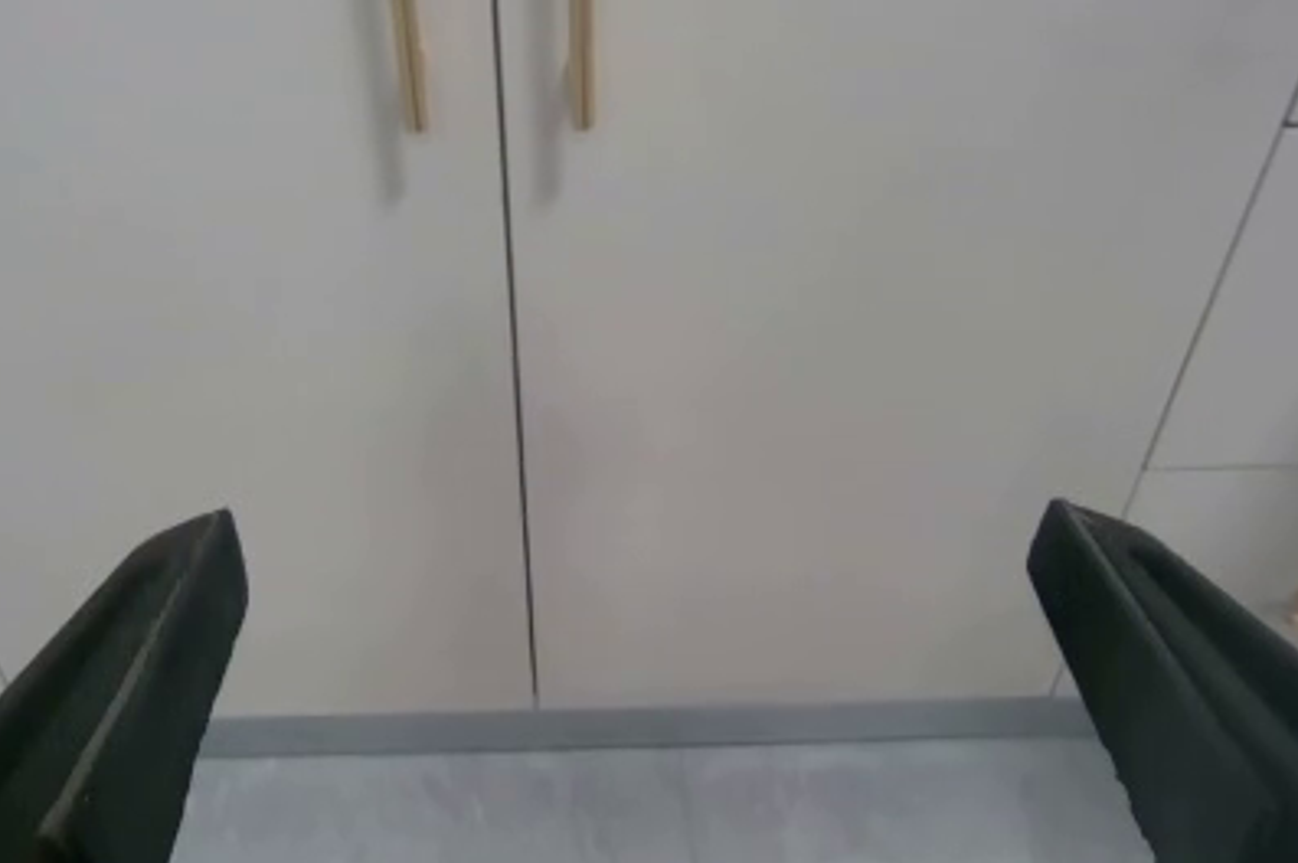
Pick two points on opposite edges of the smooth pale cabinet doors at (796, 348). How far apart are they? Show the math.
Real size ~ 40.3 cm
Opposite edges: (521, 348), (1185, 348)
Size in pixels = 1185 - 521 = 664 px
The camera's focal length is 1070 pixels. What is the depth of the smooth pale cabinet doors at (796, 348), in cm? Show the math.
Depth = focal length * real size / size in pixels = 1070 * 40.3 / 664 = 64.9 cm
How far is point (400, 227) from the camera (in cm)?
56.4
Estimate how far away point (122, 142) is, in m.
0.52
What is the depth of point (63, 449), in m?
0.65
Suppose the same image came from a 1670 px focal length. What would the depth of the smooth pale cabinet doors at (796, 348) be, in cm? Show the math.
Depth = focal length * real size / size in pixels = 1670 * 40.3 / 664 = 101.4 cm
